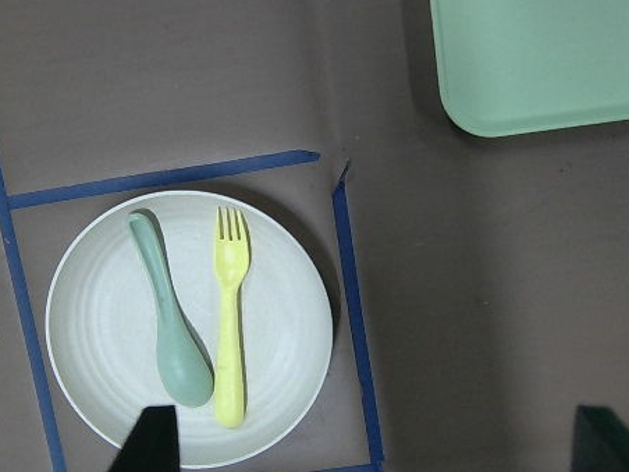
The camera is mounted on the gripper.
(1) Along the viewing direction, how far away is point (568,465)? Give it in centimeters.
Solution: 48.7 centimeters from the camera.
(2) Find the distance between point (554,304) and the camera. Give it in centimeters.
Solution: Point (554,304) sits about 46.8 centimeters away.
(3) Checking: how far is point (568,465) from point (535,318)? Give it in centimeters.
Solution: About 11.6 centimeters apart.
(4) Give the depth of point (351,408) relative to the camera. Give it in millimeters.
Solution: Somewhere near 486 millimeters.
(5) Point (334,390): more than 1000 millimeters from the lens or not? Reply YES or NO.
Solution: NO
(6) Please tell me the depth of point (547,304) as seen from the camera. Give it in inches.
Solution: Roughly 18.4 inches.
